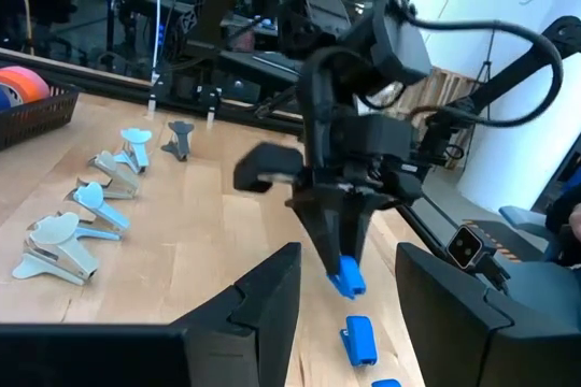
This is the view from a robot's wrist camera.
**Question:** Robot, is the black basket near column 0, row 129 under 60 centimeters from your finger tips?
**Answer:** yes

